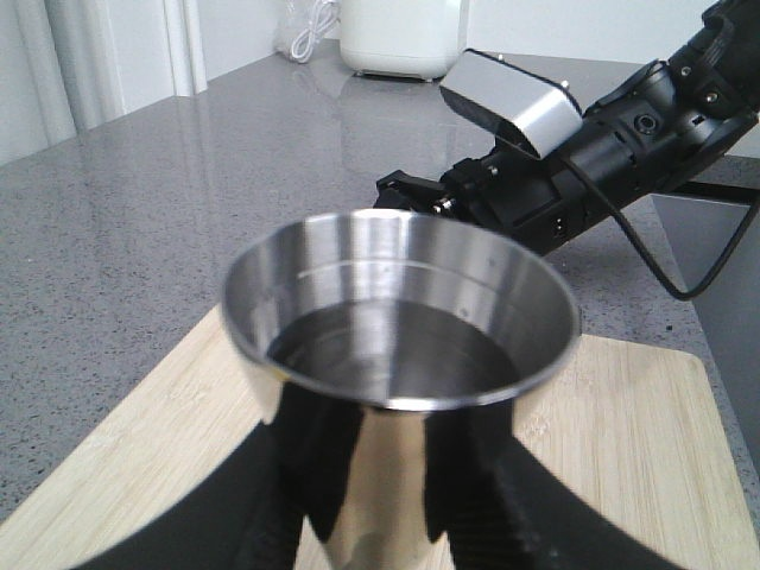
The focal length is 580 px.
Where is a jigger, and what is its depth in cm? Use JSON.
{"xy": [397, 329], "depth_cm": 10.4}
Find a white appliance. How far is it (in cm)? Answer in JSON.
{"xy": [401, 38], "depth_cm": 94.9}
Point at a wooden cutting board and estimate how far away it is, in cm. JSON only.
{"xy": [624, 426], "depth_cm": 27.8}
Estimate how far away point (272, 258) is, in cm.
9.1
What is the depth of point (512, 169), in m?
0.306
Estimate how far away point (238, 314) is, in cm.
7.9
